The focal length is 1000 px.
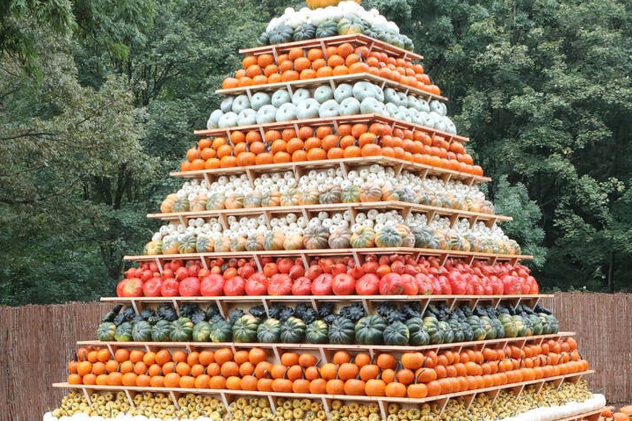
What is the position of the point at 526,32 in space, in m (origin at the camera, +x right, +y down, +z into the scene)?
(5.61, -4.72, 26.80)

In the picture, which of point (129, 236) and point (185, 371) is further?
point (129, 236)

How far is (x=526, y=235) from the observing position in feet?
78.4

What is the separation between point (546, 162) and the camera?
25.0 meters

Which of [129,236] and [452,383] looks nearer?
[452,383]

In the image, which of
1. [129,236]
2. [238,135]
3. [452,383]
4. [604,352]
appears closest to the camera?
[452,383]

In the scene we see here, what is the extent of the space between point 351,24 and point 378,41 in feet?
1.31

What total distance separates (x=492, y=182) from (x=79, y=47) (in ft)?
36.5

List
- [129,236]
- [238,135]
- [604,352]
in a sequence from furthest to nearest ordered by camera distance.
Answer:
[129,236]
[604,352]
[238,135]

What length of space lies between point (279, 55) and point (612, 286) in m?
17.3

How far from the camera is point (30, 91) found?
18887mm

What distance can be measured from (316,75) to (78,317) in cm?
598

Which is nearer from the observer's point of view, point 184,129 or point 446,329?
point 446,329

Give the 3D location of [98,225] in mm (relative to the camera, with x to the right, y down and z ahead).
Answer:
(-4548, 311, 20687)

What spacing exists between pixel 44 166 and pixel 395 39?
1053 cm

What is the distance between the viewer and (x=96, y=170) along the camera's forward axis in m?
19.7

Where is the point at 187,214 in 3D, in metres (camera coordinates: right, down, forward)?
(-1.49, 0.04, 11.51)

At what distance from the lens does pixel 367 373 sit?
374 inches

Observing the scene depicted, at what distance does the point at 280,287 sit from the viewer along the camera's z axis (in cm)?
1039

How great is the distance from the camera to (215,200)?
1138 centimetres

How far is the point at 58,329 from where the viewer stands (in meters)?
14.5

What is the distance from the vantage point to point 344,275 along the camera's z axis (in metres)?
10.0

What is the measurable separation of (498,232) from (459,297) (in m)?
2.43
